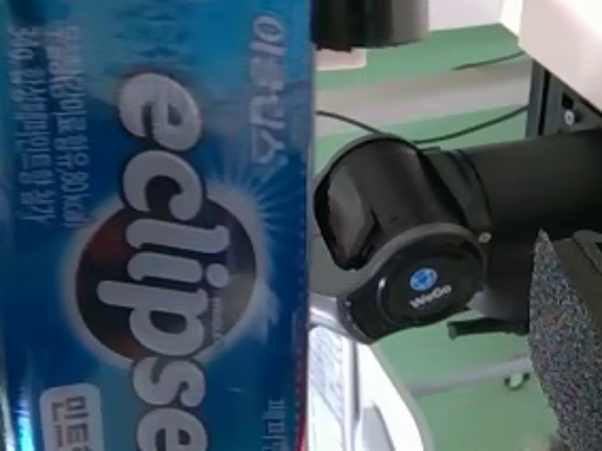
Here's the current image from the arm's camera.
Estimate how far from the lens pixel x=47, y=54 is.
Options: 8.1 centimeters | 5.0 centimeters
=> 8.1 centimeters
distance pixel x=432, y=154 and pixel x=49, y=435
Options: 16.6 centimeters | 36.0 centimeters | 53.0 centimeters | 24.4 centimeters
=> 36.0 centimeters
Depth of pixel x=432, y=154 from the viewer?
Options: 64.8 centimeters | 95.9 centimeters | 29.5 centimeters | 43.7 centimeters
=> 43.7 centimeters
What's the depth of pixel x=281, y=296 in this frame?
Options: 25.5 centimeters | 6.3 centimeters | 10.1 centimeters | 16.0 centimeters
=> 10.1 centimeters
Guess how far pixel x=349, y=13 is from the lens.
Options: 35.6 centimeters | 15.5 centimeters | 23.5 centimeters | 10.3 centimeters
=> 10.3 centimeters
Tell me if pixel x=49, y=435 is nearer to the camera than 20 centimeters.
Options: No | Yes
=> Yes
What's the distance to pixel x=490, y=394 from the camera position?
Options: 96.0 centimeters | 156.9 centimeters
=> 156.9 centimeters
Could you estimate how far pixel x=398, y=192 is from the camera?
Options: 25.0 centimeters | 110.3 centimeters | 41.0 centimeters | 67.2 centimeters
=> 41.0 centimeters
